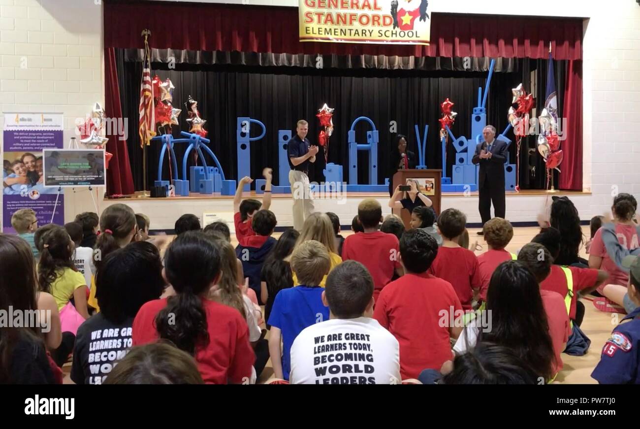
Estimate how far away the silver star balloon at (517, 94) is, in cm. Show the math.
Endpoints: (521, 83), (512, 102)
Physical span ≈ 35.0 cm
Span in pixels = √((521 − 512)² + (102 − 83)²) = 21 px
Focal length ≈ 620 px
Depth = focal length × physical span ÷ span in pixels = 620 × 35.0 ÷ 21 = 1033.3 cm
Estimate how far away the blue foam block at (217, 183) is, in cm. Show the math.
Endpoints: (217, 172), (218, 193)
Physical span ≈ 32.3 cm
Span in pixels = √((218 − 217)² + (193 − 172)²) = 21 px
Depth = focal length × physical span ÷ span in pixels = 620 × 32.3 ÷ 21 = 953.6 cm
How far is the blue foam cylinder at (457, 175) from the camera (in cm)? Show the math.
Endpoints: (458, 164), (457, 184)
Physical span ≈ 32.4 cm
Span in pixels = √((458 − 457)² + (184 − 164)²) = 20 px
Depth = focal length × physical span ÷ span in pixels = 620 × 32.4 ÷ 20 = 1004.4 cm
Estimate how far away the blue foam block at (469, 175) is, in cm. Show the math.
Endpoints: (468, 164), (468, 184)
Physical span ≈ 32.6 cm
Span in pixels = 184 − 164 = 20 px
Depth = focal length × physical span ÷ span in pixels = 620 × 32.6 ÷ 20 = 1010.6 cm
